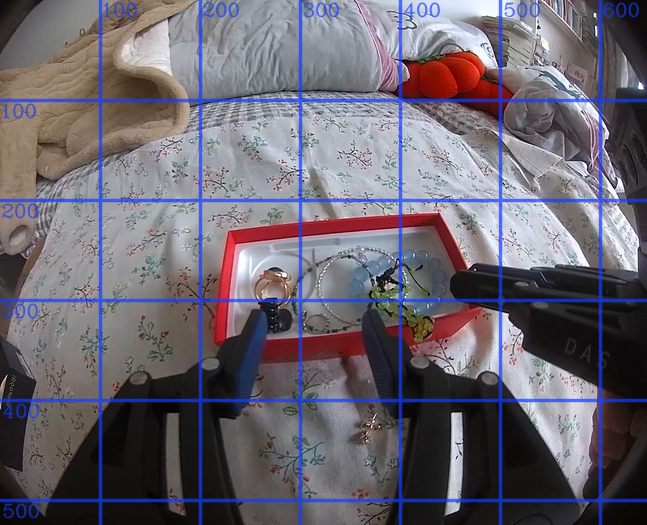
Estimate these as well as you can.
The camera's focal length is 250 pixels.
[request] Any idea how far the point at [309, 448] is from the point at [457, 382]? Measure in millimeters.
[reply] 125 millimeters
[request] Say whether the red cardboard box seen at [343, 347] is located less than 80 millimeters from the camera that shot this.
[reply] no
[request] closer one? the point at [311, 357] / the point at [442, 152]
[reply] the point at [311, 357]
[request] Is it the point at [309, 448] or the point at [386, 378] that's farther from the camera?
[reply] the point at [309, 448]
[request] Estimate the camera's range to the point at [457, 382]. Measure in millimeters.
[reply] 67 millimeters
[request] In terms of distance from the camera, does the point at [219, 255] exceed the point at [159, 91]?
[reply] no
